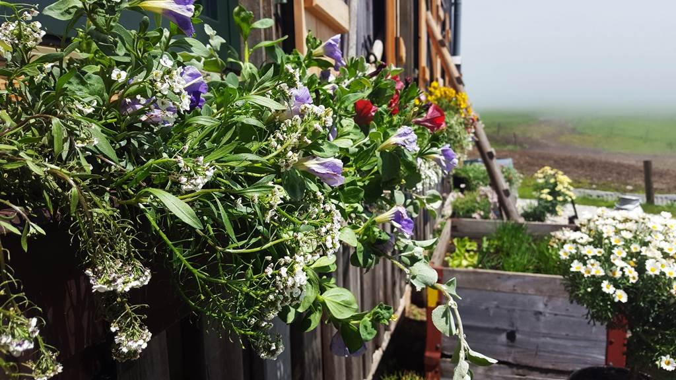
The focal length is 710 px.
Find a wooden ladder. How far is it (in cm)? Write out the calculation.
Position in the image: (478, 130)
Opposite edges: (421, 0), (516, 221)
Size in pixels = sqrt((516 - 421)**2 + (221 - 0)**2) = 241 px
Physical size ~ 126.5 cm
Distance = focal length * physical size / size in pixels = 710 * 126.5 / 241 = 372.7 cm
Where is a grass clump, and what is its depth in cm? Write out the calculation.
Position in the image: (516, 251)
Opposite edges: (481, 245), (555, 258)
Size in pixels = sqrt((555 - 481)**2 + (258 - 245)**2) = 75 px
Physical size ~ 28.3 cm
Distance = focal length * physical size / size in pixels = 710 * 28.3 / 75 = 267.9 cm
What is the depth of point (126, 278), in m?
0.941
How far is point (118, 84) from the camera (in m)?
0.978
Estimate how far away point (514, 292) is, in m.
2.332
